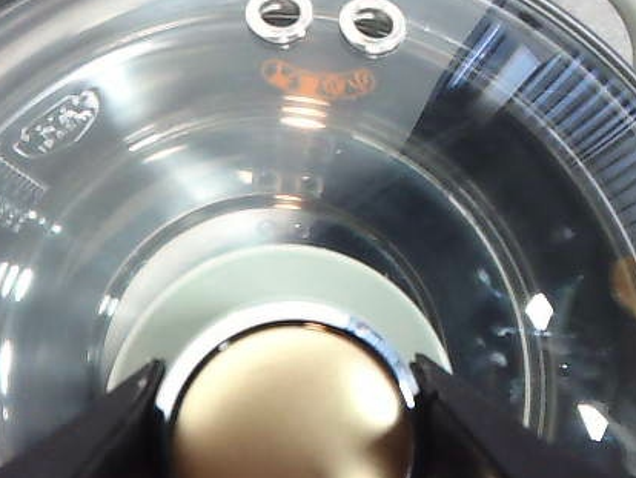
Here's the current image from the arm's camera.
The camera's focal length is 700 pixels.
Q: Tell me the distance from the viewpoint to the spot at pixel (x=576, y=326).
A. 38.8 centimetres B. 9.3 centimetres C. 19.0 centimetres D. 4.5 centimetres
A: C
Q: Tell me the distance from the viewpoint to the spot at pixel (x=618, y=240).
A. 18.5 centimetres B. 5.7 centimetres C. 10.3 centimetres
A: A
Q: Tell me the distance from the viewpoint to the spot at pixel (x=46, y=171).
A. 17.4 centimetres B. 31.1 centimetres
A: A
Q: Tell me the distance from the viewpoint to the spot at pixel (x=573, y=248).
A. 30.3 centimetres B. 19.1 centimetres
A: B
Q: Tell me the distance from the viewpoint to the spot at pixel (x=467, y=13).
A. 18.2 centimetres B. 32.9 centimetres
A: A
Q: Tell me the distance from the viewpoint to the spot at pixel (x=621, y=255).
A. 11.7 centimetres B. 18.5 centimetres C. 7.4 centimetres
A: B
